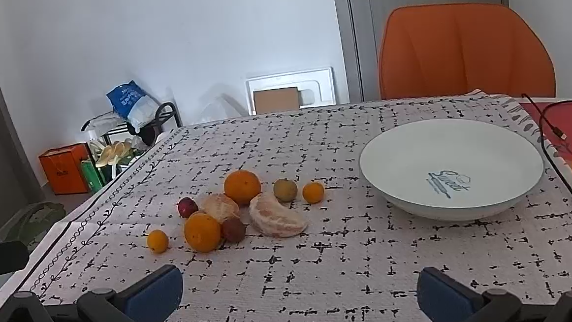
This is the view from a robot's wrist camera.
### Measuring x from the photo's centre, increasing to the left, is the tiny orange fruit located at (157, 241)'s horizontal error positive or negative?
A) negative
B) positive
B

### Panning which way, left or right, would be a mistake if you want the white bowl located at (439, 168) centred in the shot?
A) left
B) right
A

